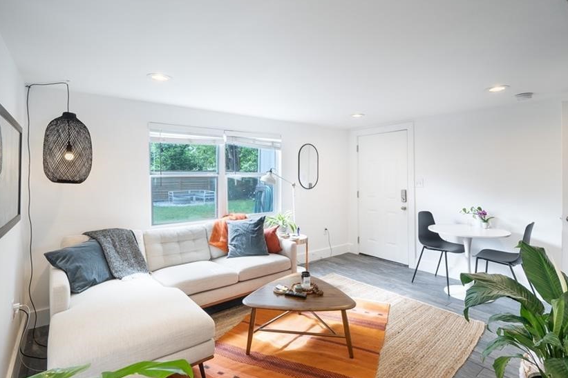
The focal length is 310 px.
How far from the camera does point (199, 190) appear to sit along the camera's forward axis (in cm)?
390

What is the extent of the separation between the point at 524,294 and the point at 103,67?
2961mm

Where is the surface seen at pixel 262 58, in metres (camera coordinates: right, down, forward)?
(-0.15, -0.92, 2.19)

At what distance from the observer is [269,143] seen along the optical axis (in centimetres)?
444

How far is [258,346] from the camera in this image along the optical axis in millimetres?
2429

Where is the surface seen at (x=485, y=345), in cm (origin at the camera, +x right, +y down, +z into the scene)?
(162, 126, 237)

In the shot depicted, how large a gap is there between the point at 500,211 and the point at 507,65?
203cm

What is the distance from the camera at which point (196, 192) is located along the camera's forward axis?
3.87 m

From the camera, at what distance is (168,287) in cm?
245

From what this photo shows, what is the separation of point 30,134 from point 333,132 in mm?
3929

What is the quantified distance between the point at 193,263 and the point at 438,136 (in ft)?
11.6

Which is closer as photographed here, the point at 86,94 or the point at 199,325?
the point at 199,325

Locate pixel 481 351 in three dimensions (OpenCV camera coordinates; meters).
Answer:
(1.52, 1.25, 2.27)

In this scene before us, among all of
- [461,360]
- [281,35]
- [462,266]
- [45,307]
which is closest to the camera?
[281,35]

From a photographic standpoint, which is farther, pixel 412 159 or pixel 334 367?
pixel 412 159

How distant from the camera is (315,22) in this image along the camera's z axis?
168 cm

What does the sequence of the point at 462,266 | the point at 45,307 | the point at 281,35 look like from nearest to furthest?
1. the point at 281,35
2. the point at 45,307
3. the point at 462,266

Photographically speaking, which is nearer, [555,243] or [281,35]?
[281,35]

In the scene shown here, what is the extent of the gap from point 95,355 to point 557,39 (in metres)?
3.22

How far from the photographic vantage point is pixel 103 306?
6.70 ft

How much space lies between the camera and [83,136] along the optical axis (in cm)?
261

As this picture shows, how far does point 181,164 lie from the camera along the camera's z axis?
377cm

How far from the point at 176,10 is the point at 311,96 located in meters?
1.78
